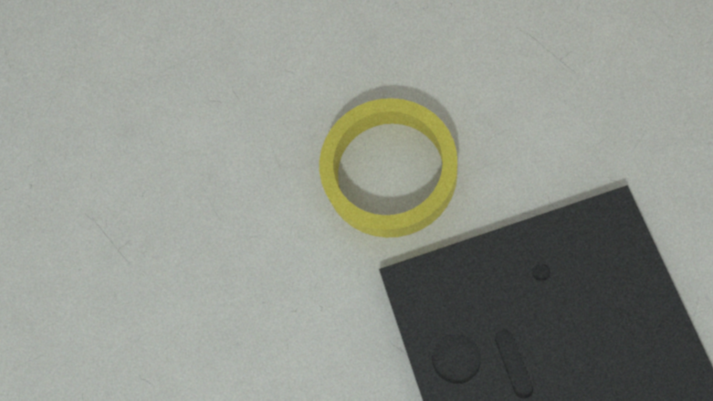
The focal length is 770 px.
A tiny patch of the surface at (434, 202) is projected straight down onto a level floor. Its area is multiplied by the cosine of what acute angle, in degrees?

Around 1°

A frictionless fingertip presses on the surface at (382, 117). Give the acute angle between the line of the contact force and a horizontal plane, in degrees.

Around 0°

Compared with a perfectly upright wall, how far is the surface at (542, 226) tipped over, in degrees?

Around 90°

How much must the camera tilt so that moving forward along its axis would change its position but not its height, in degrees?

Around 72°

